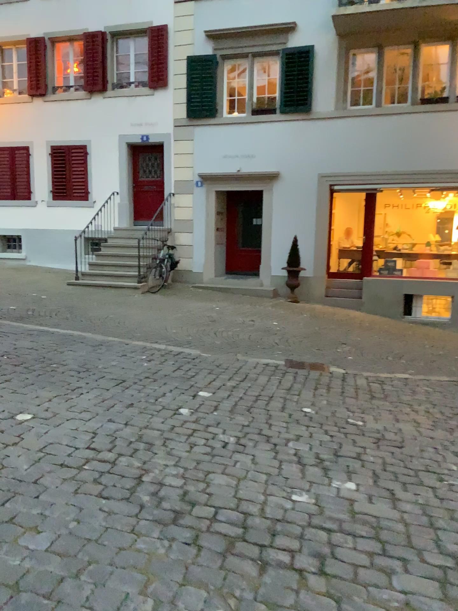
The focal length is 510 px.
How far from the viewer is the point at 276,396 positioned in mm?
4656

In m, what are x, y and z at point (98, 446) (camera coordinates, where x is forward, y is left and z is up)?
(3.14, 0.81, -0.92)

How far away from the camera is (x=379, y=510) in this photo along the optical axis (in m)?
2.67

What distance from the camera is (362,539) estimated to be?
2.37 metres

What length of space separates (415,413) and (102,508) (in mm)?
3116

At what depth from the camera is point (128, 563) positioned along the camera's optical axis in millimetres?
2027

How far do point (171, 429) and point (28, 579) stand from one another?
5.62ft

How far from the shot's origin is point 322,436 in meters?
3.73

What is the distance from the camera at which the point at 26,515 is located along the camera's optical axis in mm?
2312

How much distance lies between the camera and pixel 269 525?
2.43 metres

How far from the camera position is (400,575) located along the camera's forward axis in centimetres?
213

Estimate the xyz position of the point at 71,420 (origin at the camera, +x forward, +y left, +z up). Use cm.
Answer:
(355, 110, -85)

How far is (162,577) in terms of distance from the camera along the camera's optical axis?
196cm

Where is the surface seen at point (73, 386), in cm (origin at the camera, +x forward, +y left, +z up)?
(432, 132, -75)

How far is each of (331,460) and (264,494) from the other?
730 millimetres
